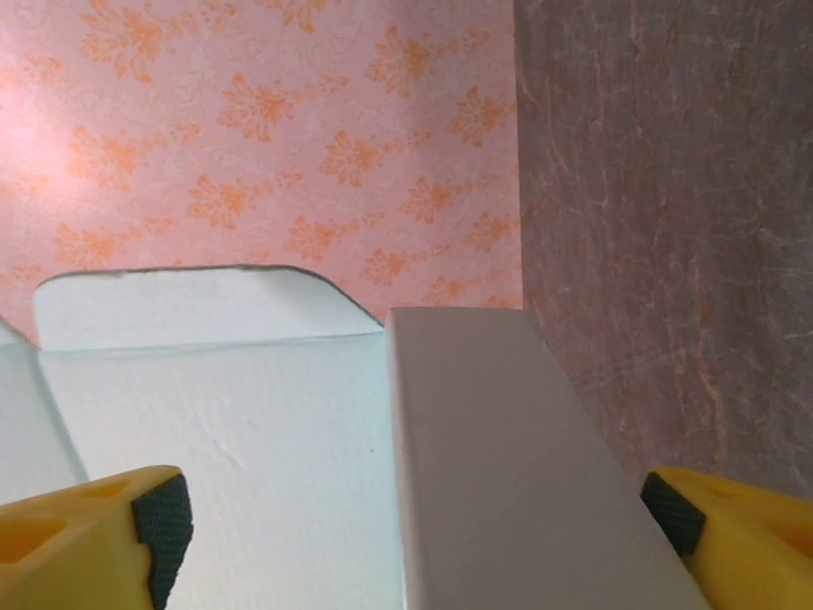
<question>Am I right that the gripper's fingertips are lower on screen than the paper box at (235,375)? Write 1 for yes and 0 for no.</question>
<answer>1.</answer>
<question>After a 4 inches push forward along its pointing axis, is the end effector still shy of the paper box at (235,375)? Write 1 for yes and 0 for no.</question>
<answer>0</answer>
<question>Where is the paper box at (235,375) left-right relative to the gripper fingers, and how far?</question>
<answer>Left 49 millimeters.</answer>
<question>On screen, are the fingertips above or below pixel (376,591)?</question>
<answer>Above.</answer>
